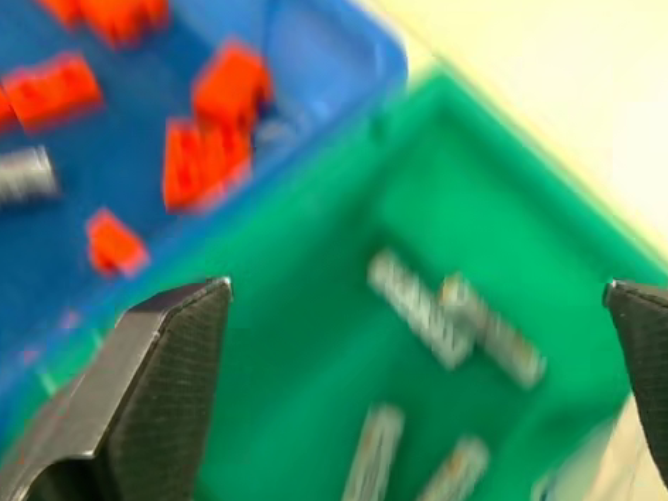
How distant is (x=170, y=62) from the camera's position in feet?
0.816

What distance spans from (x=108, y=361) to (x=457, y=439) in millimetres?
167

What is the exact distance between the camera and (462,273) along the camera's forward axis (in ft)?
0.706

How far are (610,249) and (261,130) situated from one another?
0.144 metres

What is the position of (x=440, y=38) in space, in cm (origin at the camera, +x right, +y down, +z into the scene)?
(4.9, -9.7, 25.7)

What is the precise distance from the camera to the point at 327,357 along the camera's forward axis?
0.210 m

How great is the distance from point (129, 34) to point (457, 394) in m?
0.209

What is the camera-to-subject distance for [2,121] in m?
0.227

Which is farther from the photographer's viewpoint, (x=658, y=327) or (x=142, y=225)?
(x=142, y=225)

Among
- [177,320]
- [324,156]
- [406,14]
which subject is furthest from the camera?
[406,14]

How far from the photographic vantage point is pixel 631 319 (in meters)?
0.093

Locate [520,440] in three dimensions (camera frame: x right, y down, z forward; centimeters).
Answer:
(6.9, 7.1, 20.6)

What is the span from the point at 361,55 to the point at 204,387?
19.1cm

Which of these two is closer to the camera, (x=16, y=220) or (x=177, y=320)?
(x=177, y=320)

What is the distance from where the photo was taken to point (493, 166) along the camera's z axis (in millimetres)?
206

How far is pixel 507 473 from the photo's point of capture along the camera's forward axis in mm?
201

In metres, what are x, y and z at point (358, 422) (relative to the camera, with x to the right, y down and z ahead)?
(0.009, 0.063, 0.204)

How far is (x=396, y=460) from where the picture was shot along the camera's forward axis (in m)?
0.202

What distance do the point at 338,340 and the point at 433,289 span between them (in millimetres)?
42

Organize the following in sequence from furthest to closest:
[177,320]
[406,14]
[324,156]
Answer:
[406,14] → [324,156] → [177,320]

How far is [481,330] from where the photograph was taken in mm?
213

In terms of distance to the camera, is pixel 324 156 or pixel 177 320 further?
pixel 324 156

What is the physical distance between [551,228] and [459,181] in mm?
38
